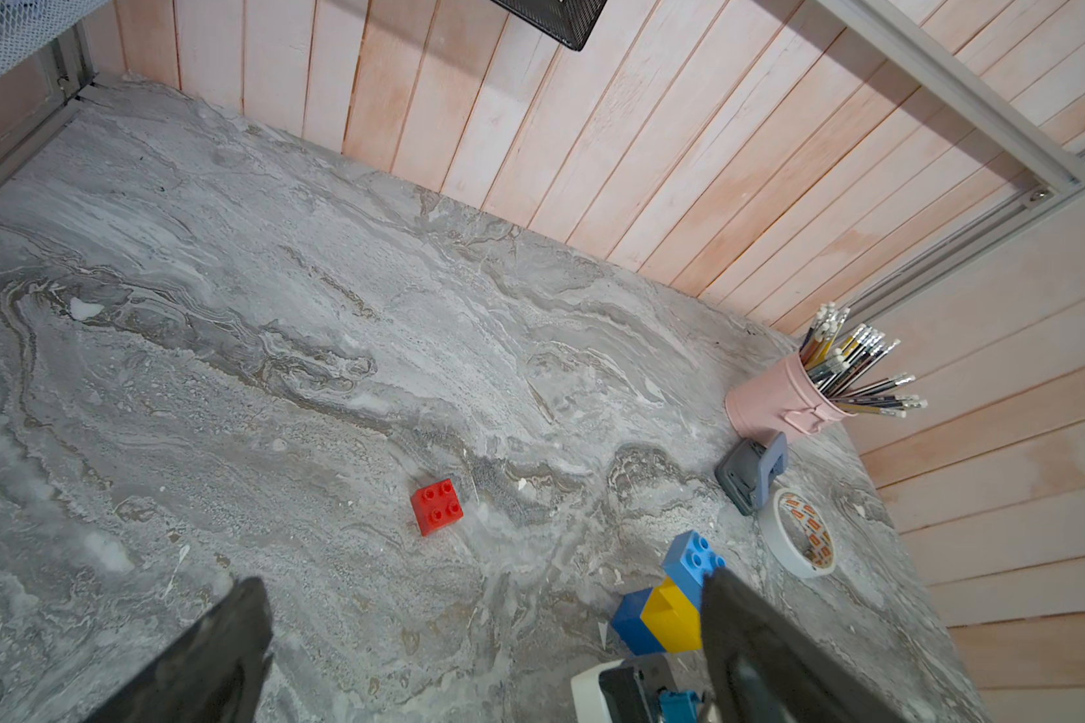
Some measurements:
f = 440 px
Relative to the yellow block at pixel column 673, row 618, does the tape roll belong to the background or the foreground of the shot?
The background
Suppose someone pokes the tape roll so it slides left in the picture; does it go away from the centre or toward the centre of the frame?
Toward the centre
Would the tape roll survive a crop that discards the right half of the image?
No
